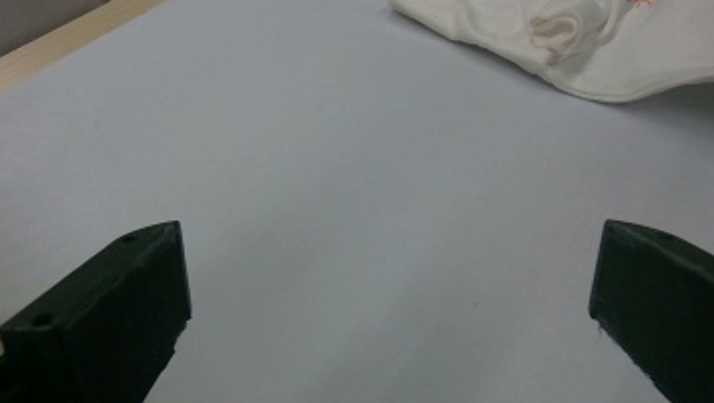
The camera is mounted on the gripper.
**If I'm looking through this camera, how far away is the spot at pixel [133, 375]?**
7.3 cm.

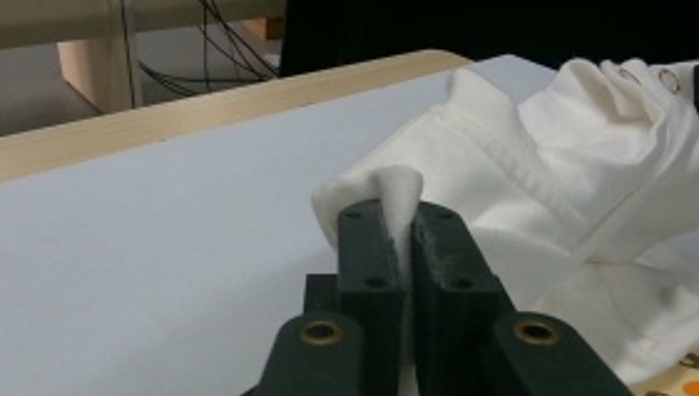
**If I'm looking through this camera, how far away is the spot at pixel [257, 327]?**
22.5 cm.

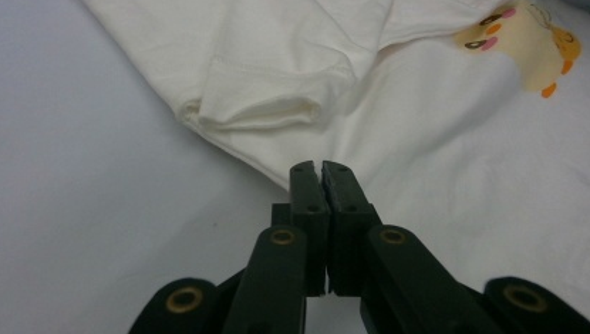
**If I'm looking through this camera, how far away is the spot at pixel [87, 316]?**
11.5 cm.

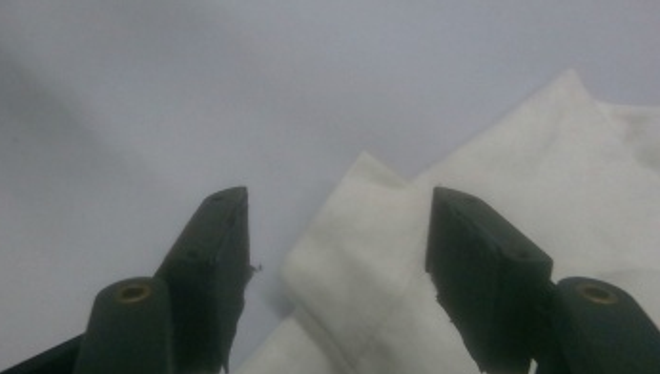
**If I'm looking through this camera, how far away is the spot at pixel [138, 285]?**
6.5 cm.

